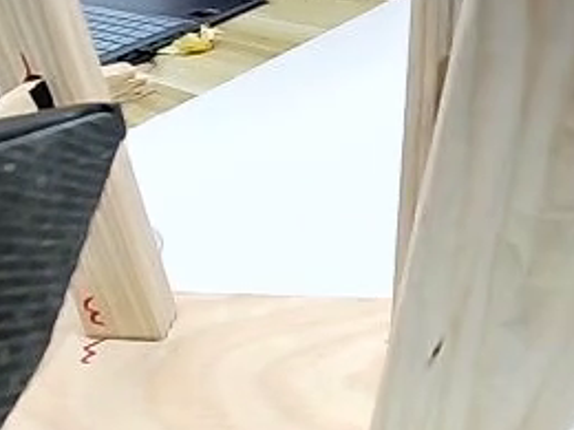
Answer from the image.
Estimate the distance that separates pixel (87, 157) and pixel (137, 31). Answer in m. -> ~0.706 m
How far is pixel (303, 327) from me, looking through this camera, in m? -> ~0.298 m
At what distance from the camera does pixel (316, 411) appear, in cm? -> ~26.2 cm
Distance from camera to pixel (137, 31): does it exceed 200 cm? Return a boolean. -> False
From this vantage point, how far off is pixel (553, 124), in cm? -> ~8.0 cm
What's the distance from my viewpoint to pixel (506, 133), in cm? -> ~8.4 cm
